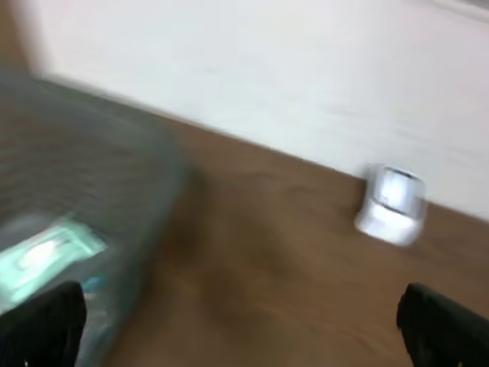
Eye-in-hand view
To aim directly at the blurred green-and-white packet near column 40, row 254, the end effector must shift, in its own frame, down.
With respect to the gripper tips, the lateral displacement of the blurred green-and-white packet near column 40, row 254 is 271 millimetres to the left.
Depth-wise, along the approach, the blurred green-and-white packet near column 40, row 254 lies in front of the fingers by 287 millimetres.
